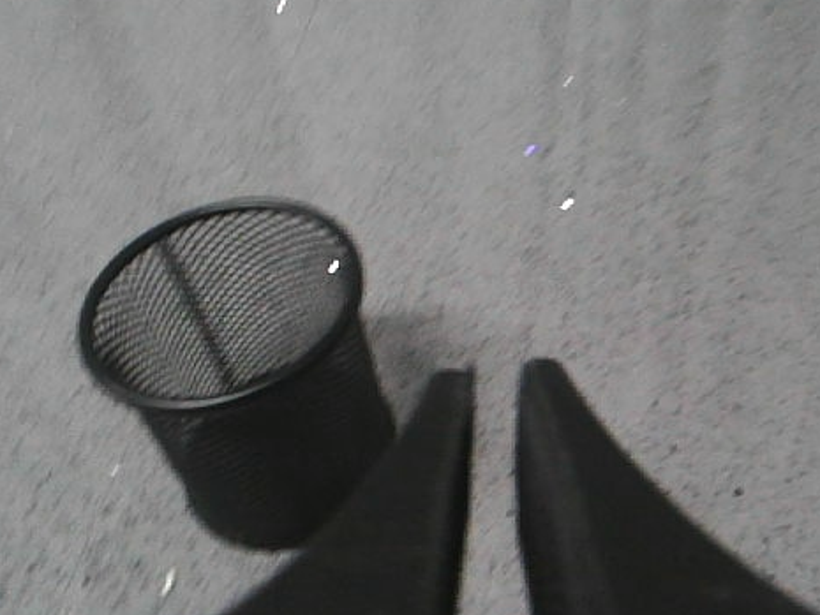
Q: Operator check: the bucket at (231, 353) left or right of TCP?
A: Left.
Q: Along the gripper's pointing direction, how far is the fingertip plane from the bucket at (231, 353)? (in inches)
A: 8.1 inches.
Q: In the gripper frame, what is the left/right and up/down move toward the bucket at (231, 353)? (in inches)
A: 4.1 inches left, 4.4 inches down.
